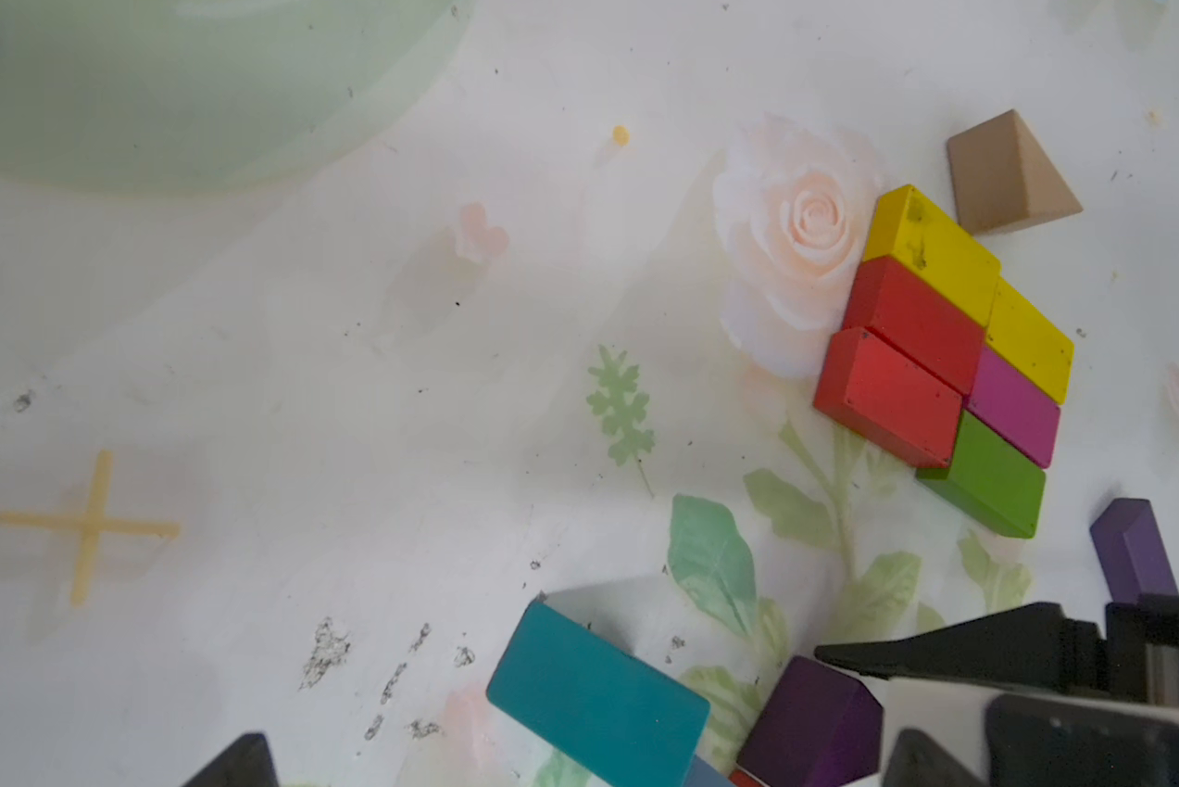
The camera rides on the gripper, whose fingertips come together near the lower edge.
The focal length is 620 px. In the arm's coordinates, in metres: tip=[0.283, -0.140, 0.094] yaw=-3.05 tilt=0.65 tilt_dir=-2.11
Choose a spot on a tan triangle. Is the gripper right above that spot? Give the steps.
Tan triangle: pixel (1008, 175)
Where the gripper would land: (460, 624)
Offset right in the image ≈ 0.224 m
Offset up in the image ≈ 0.152 m
Image right, in the arm's axes = (cos(yaw), sin(yaw)) = (cos(-3.05), sin(-3.05)) = (-0.996, -0.091)
Image up, in the arm's axes = (-sin(yaw), cos(yaw)) = (0.091, -0.996)
Move = offset right · image right + offset up · image up = 0.224 · (-0.996, -0.091) + 0.152 · (0.091, -0.996) = (-0.209, -0.172) m
New position = tip + move = (0.283, -0.140) + (-0.209, -0.172) = (0.074, -0.312) m
Distance to move = √((-0.209)² + (-0.172)²) = 0.271 m
Lined up (within 0.02 m)? 0.271 ≥ 0.02, so no
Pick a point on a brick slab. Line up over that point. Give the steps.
Brick slab: pixel (946, 352)
Where the gripper would land: (460, 624)
Offset right in the image ≈ 0.192 m
Offset up in the image ≈ 0.082 m
Image right, in the arm's axes = (cos(yaw), sin(yaw)) = (cos(-3.05), sin(-3.05)) = (-0.996, -0.091)
Image up, in the arm's axes = (-sin(yaw), cos(yaw)) = (0.091, -0.996)
Move = offset right · image right + offset up · image up = 0.192 · (-0.996, -0.091) + 0.082 · (0.091, -0.996) = (-0.184, -0.099) m
New position = tip + move = (0.283, -0.140) + (-0.184, -0.099) = (0.099, -0.239) m
Distance to move = √((-0.184)² + (-0.099)²) = 0.209 m
Already lined up (within 0.02 m)? 0.209 ≥ 0.02, so no
